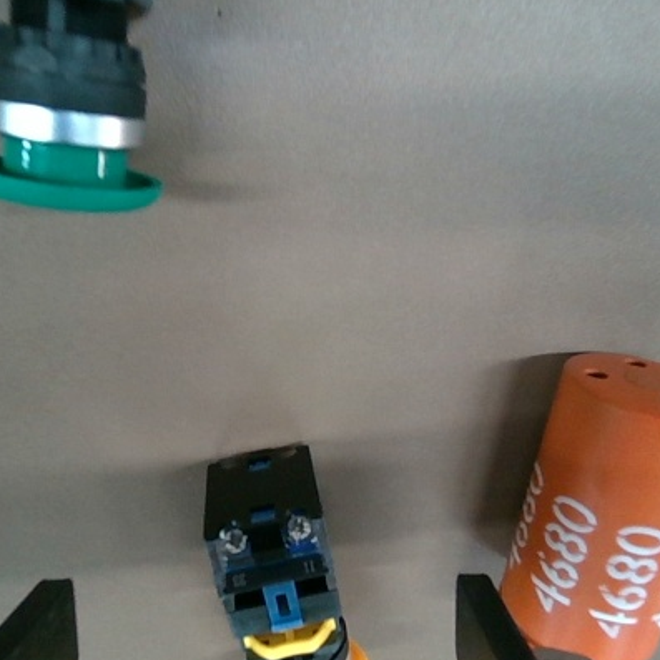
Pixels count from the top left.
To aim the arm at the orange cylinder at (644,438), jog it 8.9 cm right and 4.2 cm up.
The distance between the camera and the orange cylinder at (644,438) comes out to 15.1 cm.
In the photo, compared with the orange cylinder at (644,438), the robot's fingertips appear lower.
